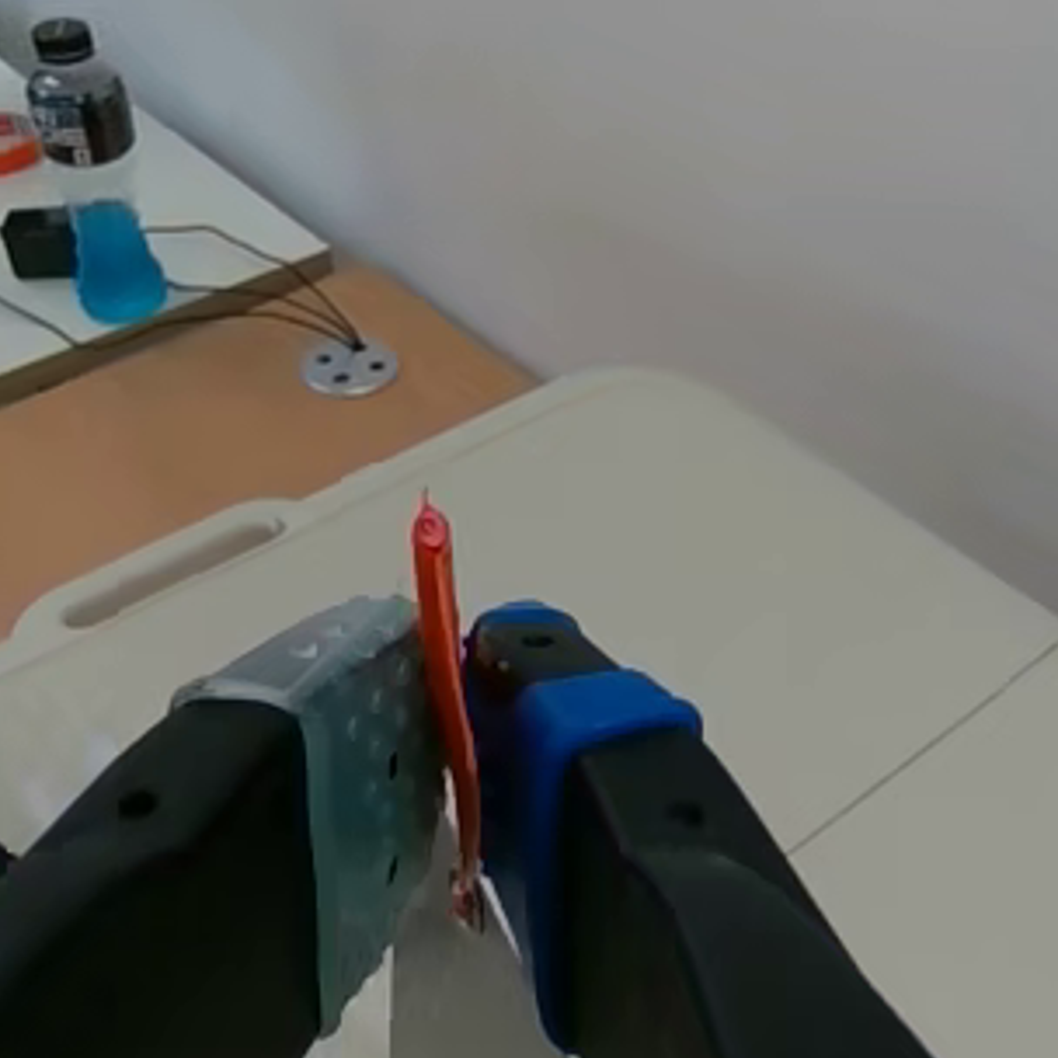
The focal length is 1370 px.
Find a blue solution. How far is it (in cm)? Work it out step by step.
Pixel: (120, 273)
Edges: (114, 203), (124, 321)
Apparent span = √((124 − 114)² + (321 − 203)²) = 118 px
Real span ≈ 9.0 cm
Depth = focal length × real span / apparent span = 1370 × 9.0 / 118 = 104.5 cm
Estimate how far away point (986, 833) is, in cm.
49.9
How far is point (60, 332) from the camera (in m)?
1.060
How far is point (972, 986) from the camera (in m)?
0.456
